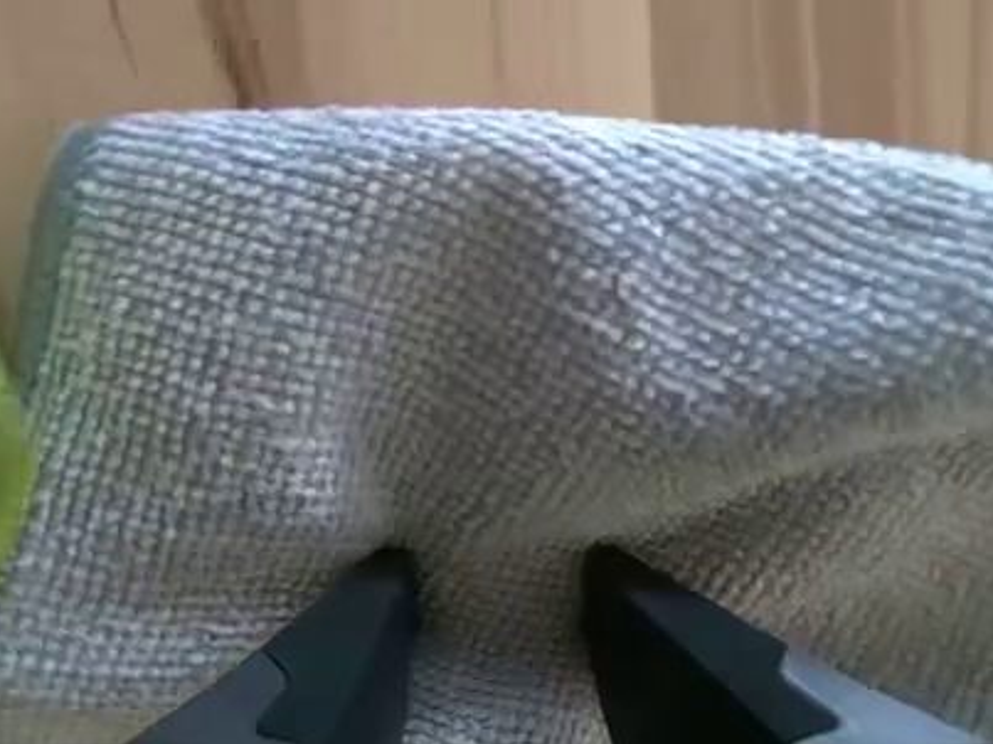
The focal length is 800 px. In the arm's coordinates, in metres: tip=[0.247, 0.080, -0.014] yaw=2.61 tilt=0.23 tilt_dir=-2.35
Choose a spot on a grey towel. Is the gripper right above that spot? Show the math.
Grey towel: pixel (486, 580)
Where the gripper would land: (499, 582)
Offset right in the picture: about -0.002 m
Offset up in the picture: about 0.002 m
Picture right, in the arm's axes = (cos(yaw), sin(yaw)) = (cos(2.61), sin(2.61)) = (-0.862, 0.507)
Picture up, in the arm's axes = (-sin(yaw), cos(yaw)) = (-0.507, -0.862)
Move = offset right * picture right + offset up * picture up = -0.002 * (-0.862, 0.507) + 0.002 * (-0.507, -0.862) = (0.001, -0.003) m
Target = tip + move = (0.247, 0.080) + (0.001, -0.003) = (0.248, 0.077) m
Length of the move = sqrt(0.001^2 + (-0.003)^2) = 0.003 m
Lined up (within 0.02 m)? 0.003 < 0.02, so yes
